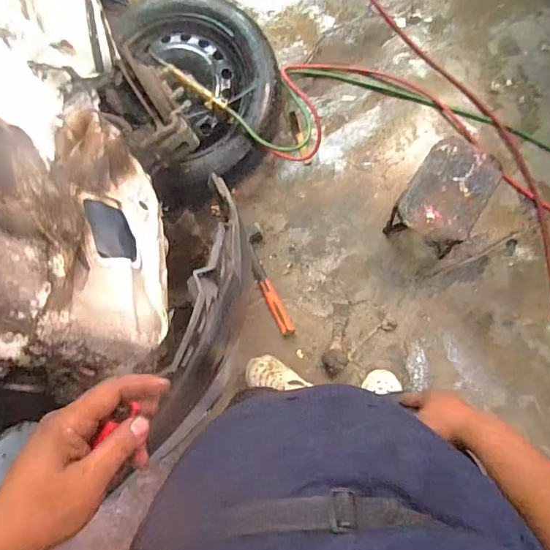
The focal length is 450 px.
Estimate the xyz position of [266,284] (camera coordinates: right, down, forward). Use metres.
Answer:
(-0.028, 0.032, 1.408)

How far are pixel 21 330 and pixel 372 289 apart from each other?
41.91 inches

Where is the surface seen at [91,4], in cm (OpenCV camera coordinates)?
(-27.0, -39.7, 66.6)

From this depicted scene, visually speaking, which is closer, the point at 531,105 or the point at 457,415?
the point at 457,415

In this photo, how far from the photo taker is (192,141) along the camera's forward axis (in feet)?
3.859

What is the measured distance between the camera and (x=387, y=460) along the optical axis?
31.9cm

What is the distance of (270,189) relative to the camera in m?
1.473

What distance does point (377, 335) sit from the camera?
1369 millimetres

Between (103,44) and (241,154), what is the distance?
710mm

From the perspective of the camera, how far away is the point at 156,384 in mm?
375

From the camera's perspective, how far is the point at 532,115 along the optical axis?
1.431m

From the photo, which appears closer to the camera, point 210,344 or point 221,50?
point 210,344

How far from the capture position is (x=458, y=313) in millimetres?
1373

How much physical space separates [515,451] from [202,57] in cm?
131.9

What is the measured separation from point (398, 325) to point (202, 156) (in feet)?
2.593

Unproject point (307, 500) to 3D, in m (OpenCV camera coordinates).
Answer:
(0.021, 0.148, 0.295)

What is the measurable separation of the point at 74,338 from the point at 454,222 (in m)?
0.965

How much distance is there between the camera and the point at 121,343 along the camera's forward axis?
63.9 centimetres

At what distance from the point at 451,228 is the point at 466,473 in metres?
0.900

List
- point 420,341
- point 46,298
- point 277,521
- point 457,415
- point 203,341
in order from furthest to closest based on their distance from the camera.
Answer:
point 420,341 → point 203,341 → point 457,415 → point 46,298 → point 277,521

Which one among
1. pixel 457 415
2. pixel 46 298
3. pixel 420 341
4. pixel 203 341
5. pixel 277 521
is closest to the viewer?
pixel 277 521

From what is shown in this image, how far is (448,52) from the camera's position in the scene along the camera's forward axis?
144.3cm

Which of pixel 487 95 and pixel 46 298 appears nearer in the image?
pixel 46 298
